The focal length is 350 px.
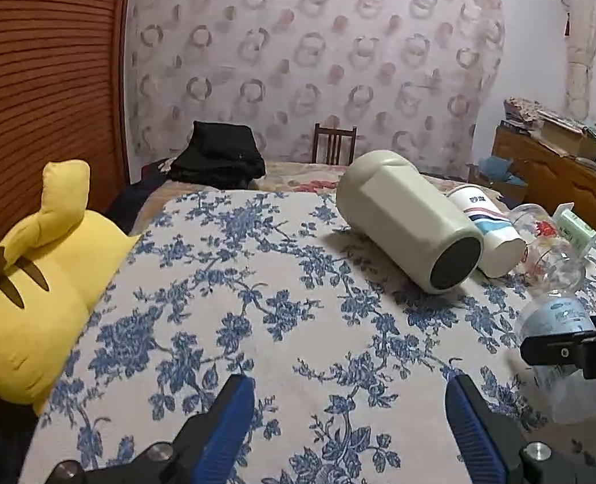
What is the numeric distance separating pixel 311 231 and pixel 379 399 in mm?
209

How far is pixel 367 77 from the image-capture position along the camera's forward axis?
6.156 ft

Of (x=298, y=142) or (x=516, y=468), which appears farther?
(x=298, y=142)

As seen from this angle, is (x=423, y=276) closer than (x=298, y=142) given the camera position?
Yes

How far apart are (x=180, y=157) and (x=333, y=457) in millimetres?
1195

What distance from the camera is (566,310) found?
166 millimetres

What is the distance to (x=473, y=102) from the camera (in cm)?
189.7

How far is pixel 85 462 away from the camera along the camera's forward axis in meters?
0.133

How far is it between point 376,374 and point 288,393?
0.183 ft

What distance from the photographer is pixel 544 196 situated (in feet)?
5.071

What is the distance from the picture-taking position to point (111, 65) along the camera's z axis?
94.3cm

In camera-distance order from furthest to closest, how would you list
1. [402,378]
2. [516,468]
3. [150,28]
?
[150,28] > [402,378] > [516,468]

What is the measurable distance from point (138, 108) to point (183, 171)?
1.126 meters

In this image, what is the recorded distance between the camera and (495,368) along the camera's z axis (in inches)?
7.89

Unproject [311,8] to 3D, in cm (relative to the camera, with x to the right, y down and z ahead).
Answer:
(1.9, -132.7, 167.9)

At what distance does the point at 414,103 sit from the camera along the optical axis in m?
1.937

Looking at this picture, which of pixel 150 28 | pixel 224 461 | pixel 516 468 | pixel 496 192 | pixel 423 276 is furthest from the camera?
pixel 150 28

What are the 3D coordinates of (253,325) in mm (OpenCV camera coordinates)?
(-31, 56, 236)

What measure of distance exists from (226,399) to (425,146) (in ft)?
7.274

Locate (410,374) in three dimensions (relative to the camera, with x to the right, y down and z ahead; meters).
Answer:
(0.069, 0.082, 0.199)

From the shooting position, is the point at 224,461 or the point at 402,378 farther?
the point at 402,378

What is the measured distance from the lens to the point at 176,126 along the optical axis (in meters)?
1.966

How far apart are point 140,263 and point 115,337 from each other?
9.3cm
